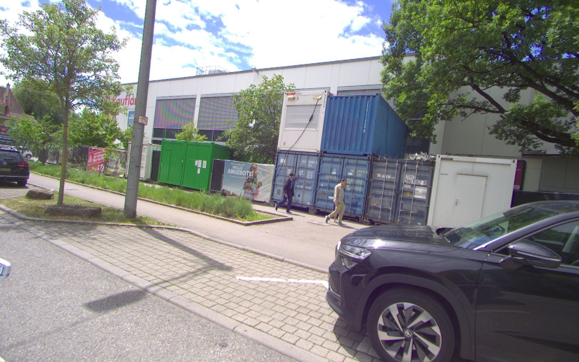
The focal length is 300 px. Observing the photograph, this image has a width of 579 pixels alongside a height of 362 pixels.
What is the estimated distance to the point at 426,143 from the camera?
20128 millimetres

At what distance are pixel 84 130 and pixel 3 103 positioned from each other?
40.6m

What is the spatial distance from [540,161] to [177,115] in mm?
33214

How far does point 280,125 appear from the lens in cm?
1663

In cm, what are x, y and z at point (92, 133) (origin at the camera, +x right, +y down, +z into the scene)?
(-2175, -588, 3255)

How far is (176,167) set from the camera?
63.2ft

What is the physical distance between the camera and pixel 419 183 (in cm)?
1148

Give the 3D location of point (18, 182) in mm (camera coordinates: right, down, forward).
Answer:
(-10818, -252, 11805)

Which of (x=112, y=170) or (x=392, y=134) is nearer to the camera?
(x=392, y=134)

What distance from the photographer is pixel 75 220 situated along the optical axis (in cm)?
684

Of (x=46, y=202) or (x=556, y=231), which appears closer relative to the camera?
(x=556, y=231)

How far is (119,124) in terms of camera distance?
40.5 metres

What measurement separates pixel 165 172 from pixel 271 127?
761cm

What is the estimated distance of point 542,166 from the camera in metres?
19.0

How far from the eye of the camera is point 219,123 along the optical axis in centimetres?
3033

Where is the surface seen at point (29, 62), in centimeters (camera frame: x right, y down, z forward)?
(-639, -297, 728)

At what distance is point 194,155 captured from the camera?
18.3 metres

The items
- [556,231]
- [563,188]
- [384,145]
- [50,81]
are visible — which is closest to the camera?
[556,231]

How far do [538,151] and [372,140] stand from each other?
45.4ft

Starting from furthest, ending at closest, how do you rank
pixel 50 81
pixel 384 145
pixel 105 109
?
pixel 384 145 > pixel 105 109 > pixel 50 81

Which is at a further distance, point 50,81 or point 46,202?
point 46,202

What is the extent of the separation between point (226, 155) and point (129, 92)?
9655mm

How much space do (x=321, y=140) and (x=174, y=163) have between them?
1061cm
